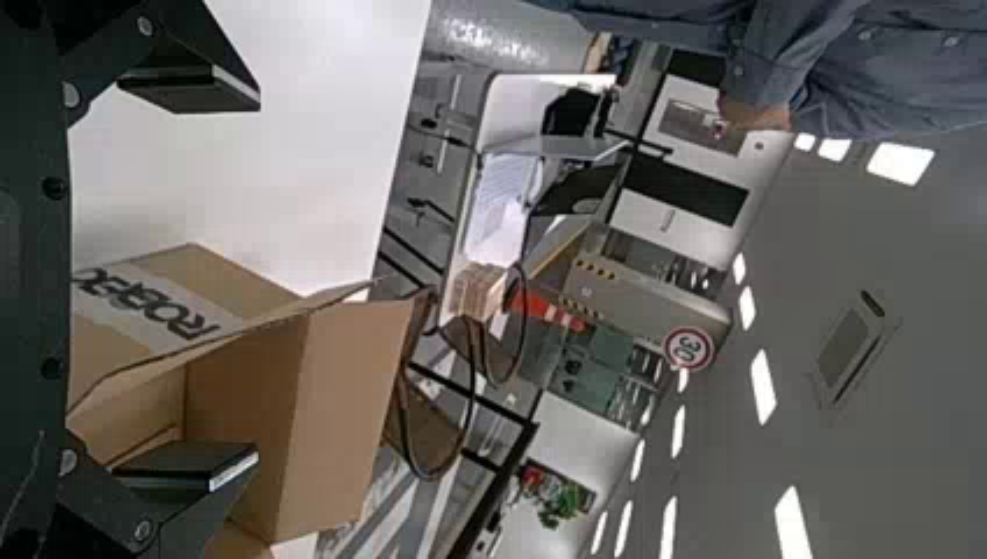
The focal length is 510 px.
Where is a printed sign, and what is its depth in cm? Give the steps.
Location: (690, 348)
Opposite edges: (664, 350), (713, 350)
Span in pixels = 713 − 664 = 49 px
Actual span ≈ 43.9 cm
Depth = focal length × actual span ÷ span in pixels = 510 × 43.9 ÷ 49 = 456.9 cm
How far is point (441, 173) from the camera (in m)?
2.524
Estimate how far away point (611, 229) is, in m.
10.041
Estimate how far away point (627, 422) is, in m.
10.160
